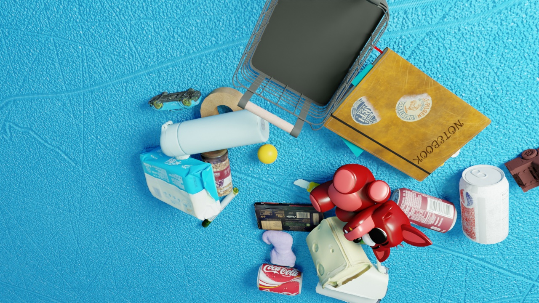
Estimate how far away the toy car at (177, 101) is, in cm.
74.8
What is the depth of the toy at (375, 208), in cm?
72.3
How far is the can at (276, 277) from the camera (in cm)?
93.8
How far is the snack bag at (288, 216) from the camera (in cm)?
86.1
